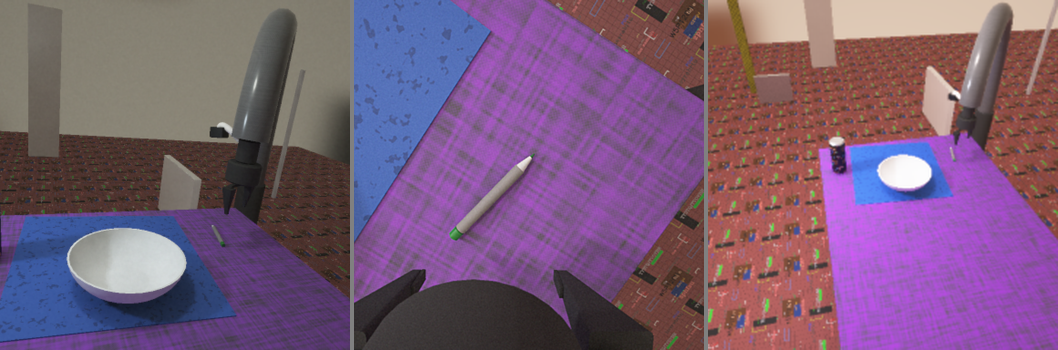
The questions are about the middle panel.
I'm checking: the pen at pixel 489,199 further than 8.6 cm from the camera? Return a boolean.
True
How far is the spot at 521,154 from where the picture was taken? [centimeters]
The depth is 21.1 cm.
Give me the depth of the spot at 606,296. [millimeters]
The spot at 606,296 sits about 232 mm away.
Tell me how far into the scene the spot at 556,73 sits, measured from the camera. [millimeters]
Roughly 202 mm.
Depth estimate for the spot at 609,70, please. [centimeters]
About 20.4 cm from the camera.
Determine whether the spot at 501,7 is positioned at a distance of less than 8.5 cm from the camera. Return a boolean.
False
